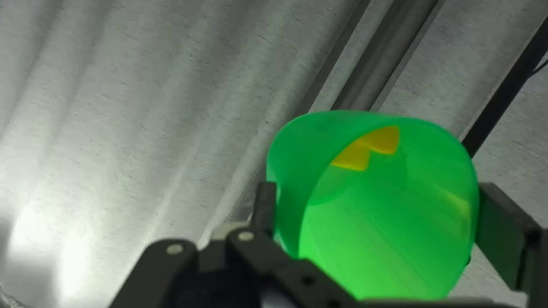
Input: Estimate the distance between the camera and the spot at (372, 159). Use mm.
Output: 211 millimetres
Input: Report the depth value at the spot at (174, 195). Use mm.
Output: 1387 millimetres
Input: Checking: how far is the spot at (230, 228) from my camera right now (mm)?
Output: 126 millimetres
